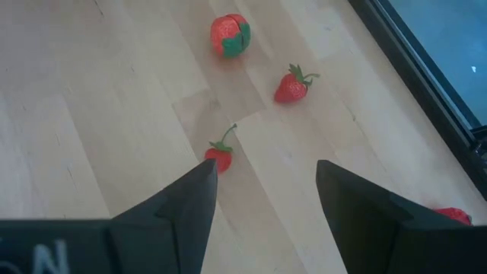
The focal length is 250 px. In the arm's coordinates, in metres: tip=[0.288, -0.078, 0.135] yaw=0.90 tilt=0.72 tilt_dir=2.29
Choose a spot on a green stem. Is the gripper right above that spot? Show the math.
Green stem: at (233, 125)
Spot straight below the gripper: (230, 206)
Offset right in the picture ≈ 0.002 m
Offset up in the picture ≈ 0.083 m
Picture right, in the arm's axes = (cos(yaw), sin(yaw)) = (cos(0.90), sin(0.90)) = (0.622, 0.783)
Picture up, in the arm's axes = (-sin(yaw), cos(yaw)) = (-0.783, 0.622)
Move = offset right × picture right + offset up × picture up = 0.002 × (0.622, 0.783) + 0.083 × (-0.783, 0.622) = (-0.064, 0.053) m
Goal = tip + move = (0.288, -0.078) + (-0.064, 0.053) = (0.224, -0.025) m
Distance to move = √((-0.064)² + 0.053²) = 0.083 m
Lined up (within 0.02 m)? 0.083 ≥ 0.02, so no
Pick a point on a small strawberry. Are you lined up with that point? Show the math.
Small strawberry: at (291, 91)
Spot straight below the gripper: (230, 206)
Offset right in the picture ≈ 0.061 m
Offset up in the picture ≈ 0.119 m
Picture right, in the arm's axes = (cos(yaw), sin(yaw)) = (cos(0.90), sin(0.90)) = (0.622, 0.783)
Picture up, in the arm's axes = (-sin(yaw), cos(yaw)) = (-0.783, 0.622)
Move = offset right × picture right + offset up × picture up = 0.061 × (0.622, 0.783) + 0.119 × (-0.783, 0.622) = (-0.055, 0.122) m
Goal = tip + move = (0.288, -0.078) + (-0.055, 0.122) = (0.233, 0.044) m
Distance to move = √((-0.055)² + 0.122²) = 0.134 m
Lined up (within 0.02 m)? 0.134 ≥ 0.02, so no
